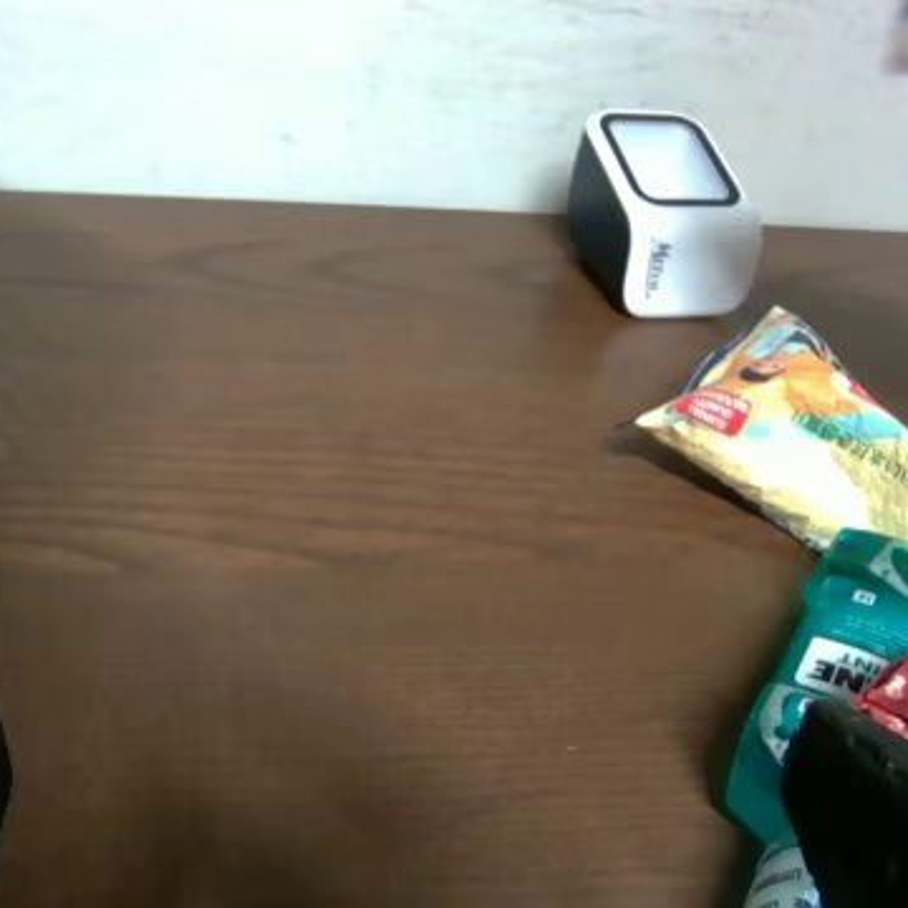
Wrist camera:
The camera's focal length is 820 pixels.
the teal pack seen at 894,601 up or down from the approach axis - Down
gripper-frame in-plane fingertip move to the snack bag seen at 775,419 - Right 0.160 m, then down 0.063 m
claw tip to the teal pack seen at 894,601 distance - 0.248 m
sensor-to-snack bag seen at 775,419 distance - 0.338 m
